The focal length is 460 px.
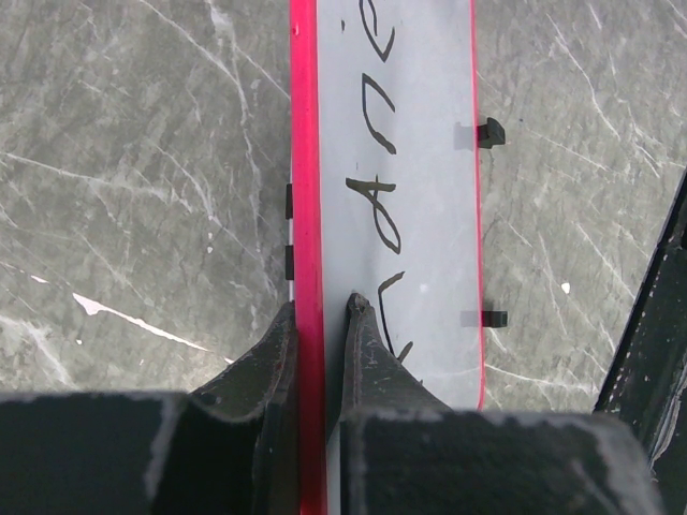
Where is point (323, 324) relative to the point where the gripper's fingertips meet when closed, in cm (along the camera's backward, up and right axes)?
(2.8, 0.1, -0.1)

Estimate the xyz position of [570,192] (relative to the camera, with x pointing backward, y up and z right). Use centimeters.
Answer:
(-41.2, 5.8, 20.4)

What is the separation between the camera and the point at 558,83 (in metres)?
0.41

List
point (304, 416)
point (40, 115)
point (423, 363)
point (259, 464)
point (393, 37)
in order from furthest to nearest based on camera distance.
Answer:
point (40, 115), point (423, 363), point (393, 37), point (304, 416), point (259, 464)

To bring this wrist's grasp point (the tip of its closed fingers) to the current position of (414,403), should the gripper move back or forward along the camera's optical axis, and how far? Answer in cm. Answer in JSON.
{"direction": "back", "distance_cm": 7.4}

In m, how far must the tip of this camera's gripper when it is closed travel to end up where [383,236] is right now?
0.04

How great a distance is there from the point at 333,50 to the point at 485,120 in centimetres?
29.5

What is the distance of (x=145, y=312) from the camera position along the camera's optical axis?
0.34 meters

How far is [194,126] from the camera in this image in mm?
347

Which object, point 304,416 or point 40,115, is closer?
point 304,416

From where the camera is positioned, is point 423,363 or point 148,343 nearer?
point 423,363

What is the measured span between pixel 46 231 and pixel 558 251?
0.41 m

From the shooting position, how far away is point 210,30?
35.2 cm

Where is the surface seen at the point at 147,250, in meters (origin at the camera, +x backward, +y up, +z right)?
(-0.338, 0.005, -0.142)

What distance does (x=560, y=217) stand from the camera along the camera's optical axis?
1.341ft

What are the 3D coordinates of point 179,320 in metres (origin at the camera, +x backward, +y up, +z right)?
(-0.341, -0.046, -0.120)

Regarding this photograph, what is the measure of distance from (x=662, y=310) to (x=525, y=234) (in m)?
0.16

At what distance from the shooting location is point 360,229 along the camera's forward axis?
148 millimetres

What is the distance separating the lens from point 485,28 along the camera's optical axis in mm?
399

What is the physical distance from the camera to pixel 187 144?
13.61 inches

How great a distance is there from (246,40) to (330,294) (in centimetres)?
29.9

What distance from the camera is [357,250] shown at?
0.15 meters

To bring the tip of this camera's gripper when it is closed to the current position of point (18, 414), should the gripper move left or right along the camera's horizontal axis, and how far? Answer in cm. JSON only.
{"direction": "left", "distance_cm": 2.1}

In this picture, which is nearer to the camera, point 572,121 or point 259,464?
point 259,464

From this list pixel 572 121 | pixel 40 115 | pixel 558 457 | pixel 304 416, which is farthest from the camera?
pixel 572 121

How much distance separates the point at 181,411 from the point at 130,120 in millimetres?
348

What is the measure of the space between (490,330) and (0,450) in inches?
15.38
